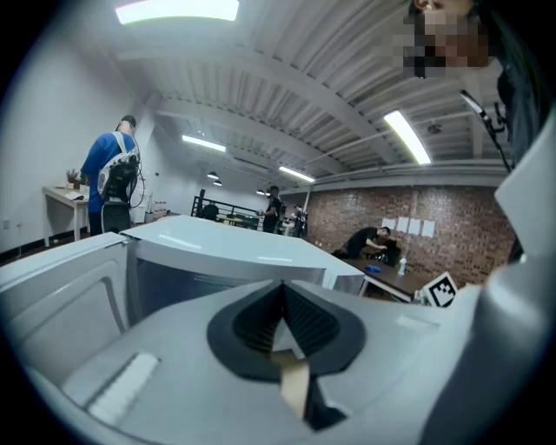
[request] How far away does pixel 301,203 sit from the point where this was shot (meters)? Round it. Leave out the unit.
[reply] 4.8
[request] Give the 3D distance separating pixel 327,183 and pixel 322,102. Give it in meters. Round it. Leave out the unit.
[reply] 3.1
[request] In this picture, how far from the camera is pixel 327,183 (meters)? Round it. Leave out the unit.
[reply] 4.2
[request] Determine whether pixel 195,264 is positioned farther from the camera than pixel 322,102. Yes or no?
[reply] No.
